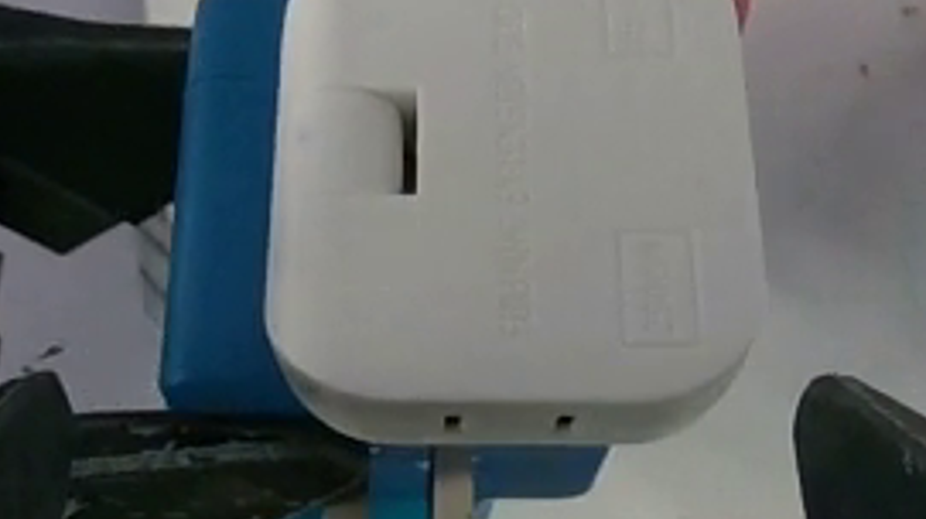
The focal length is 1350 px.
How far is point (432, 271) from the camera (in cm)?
14.9
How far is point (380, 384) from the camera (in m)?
0.145
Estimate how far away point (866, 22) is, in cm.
23.9
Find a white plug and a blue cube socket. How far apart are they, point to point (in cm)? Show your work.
White plug: pixel (521, 261), depth ≈ 15.0 cm
Blue cube socket: pixel (216, 363), depth ≈ 16.4 cm
Offset across the image ≈ 3.8 cm
Depth offset = 16.4 − 15.0 = 1.4 cm
Distance = √(offset across the image² + depth offset²) = √(3.8² + 1.4²) = 4.0 cm
